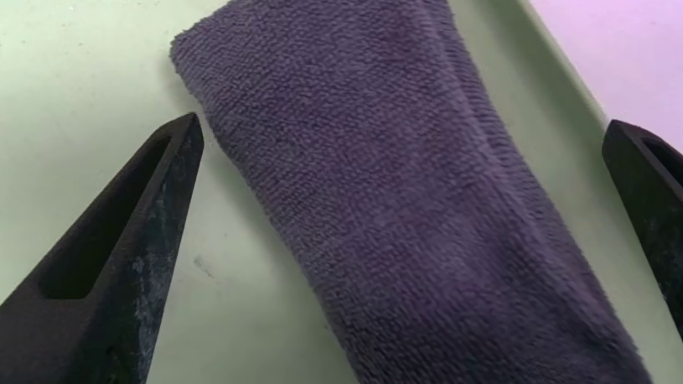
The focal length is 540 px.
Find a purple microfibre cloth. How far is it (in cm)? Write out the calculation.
Position in the image: (328, 73)
Opposite edges: (299, 262), (514, 146)
Size in the image = sqrt((514 - 299)^2 + (262 - 146)^2) = 244 px
Real size ≈ 5.1 cm
Distance = focal length * real size / size in the image = 540 * 5.1 / 244 = 11.3 cm
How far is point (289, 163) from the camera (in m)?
0.110
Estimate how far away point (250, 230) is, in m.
0.142
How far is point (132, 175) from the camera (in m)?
0.099
